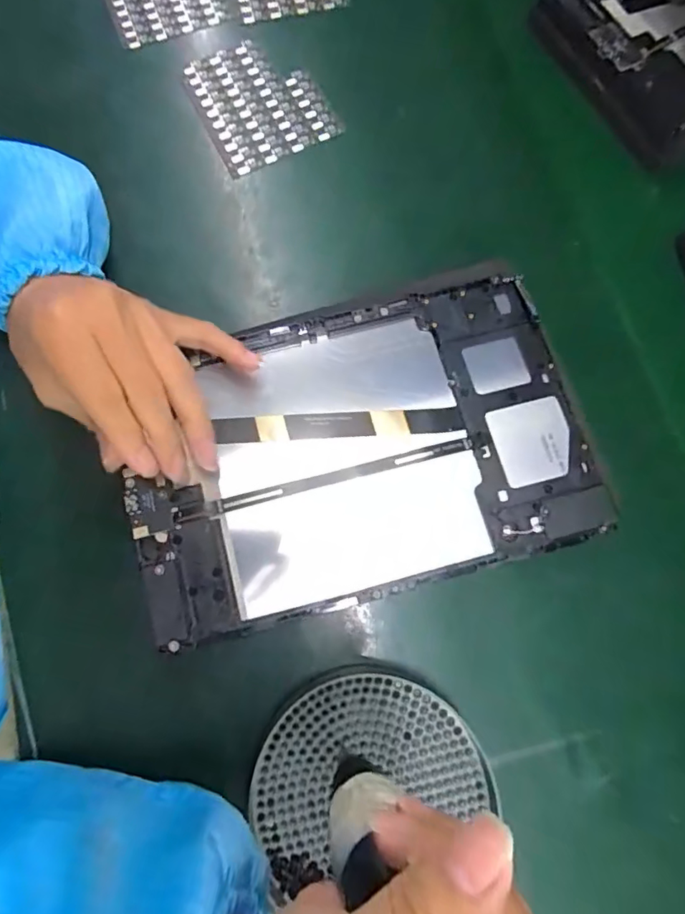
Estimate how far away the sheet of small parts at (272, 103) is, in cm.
36.1
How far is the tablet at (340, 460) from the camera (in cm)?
27.6
